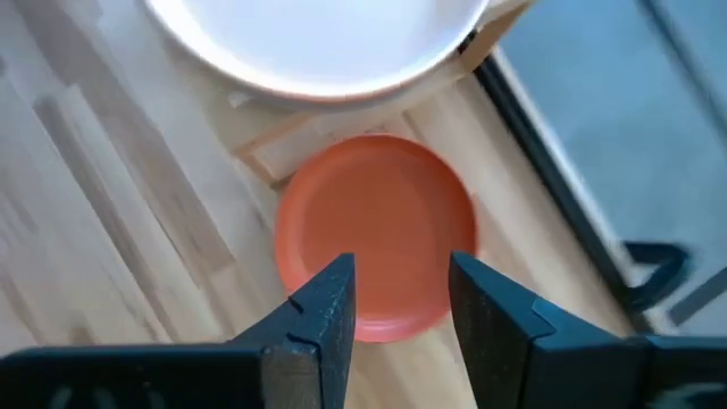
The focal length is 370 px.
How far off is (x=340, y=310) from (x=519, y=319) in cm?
3.4

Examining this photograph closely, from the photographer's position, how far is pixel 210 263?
35.8 cm

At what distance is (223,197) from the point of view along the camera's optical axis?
36.5cm

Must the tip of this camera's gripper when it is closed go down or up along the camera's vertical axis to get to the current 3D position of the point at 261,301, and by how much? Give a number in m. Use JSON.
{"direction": "down", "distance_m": 0.077}

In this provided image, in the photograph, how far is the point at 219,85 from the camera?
8.16 inches

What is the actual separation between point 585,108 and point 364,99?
1.47 metres

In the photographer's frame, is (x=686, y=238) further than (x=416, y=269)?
Yes

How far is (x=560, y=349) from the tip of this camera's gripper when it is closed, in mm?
56

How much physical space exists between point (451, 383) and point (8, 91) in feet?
1.70

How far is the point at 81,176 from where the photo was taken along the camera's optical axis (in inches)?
13.74

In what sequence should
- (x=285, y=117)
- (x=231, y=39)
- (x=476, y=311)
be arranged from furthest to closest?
(x=285, y=117) → (x=231, y=39) → (x=476, y=311)

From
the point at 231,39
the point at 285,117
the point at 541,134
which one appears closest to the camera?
the point at 231,39

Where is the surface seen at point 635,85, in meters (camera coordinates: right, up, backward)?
(1.023, 0.459, -1.405)

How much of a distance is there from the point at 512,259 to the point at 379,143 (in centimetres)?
19.1

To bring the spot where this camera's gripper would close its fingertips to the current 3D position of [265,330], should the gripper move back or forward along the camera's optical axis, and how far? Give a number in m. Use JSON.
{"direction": "back", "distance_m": 0.047}

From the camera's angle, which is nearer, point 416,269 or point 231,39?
point 231,39

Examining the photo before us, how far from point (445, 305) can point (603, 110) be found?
4.524 feet

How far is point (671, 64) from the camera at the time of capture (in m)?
1.44

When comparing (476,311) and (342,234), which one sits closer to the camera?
(476,311)

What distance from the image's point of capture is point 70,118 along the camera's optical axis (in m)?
0.35

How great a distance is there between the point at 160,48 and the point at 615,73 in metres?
1.58

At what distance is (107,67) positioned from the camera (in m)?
0.36

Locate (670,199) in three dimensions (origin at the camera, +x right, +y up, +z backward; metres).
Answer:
(1.142, 0.021, -1.384)

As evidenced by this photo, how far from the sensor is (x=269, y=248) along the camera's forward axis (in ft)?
1.20

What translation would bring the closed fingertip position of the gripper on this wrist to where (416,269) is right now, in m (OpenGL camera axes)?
(0.036, -0.047, -0.264)

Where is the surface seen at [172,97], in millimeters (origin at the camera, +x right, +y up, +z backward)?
(-199, 108, -367)

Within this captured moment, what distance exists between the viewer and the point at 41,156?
346 mm
